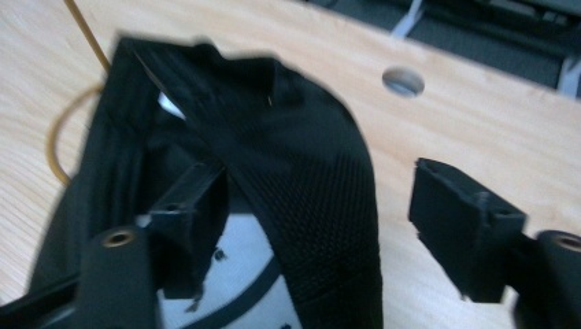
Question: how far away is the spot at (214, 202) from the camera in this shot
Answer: 8.4 cm

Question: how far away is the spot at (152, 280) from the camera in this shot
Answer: 5.2 cm

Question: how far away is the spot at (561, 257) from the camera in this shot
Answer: 5.8 cm

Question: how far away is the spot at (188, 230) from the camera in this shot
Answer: 6.6 cm

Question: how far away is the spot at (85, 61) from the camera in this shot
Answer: 34.3 cm

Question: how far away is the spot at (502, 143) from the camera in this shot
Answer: 30.3 cm

